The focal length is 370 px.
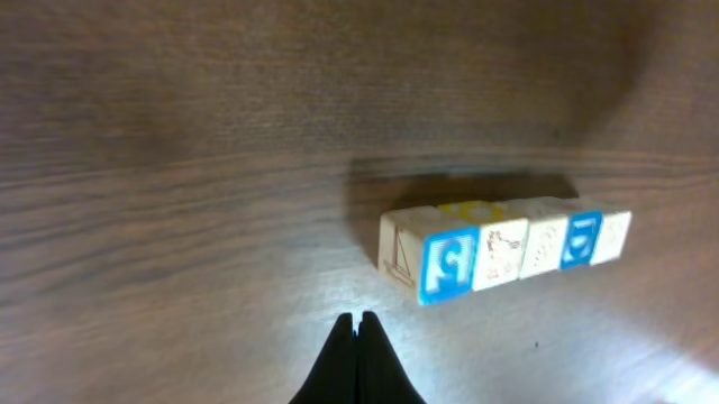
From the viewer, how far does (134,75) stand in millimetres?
105

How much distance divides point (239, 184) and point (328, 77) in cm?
5.0

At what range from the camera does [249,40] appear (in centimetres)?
11.7

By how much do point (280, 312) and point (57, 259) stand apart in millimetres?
76

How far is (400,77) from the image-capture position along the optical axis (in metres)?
0.147

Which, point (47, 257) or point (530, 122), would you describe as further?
point (530, 122)

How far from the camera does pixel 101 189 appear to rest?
10.8 cm

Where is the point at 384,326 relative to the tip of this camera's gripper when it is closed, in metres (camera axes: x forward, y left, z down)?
(0.085, -0.013, 0.027)

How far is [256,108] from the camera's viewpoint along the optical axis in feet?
0.406

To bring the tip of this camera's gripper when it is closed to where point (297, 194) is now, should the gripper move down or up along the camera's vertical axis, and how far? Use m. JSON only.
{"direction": "up", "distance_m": 0.037}

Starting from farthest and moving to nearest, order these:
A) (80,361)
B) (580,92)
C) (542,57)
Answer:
1. (580,92)
2. (542,57)
3. (80,361)

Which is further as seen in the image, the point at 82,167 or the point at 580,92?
the point at 580,92

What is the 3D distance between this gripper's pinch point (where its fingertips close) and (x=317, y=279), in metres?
0.061

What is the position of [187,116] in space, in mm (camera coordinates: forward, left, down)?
(114, 55, -27)

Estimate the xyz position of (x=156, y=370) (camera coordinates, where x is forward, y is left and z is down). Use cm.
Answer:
(13.1, 7.4, 6.1)

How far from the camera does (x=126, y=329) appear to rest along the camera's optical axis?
12.2 cm

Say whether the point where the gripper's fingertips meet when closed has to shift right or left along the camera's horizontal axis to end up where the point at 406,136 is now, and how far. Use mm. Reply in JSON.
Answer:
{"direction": "right", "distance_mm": 20}

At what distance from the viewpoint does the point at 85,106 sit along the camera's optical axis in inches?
3.98

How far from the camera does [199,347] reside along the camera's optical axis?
136mm

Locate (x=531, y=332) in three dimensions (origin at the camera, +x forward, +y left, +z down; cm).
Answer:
(25.1, -11.9, 9.0)

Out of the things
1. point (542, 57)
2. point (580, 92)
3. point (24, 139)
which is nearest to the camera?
point (24, 139)

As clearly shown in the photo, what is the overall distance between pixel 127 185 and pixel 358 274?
0.096 meters

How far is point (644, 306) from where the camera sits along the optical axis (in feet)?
1.111

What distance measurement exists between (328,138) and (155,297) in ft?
0.272

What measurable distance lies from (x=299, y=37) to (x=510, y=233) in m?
0.117

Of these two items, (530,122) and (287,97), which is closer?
(287,97)
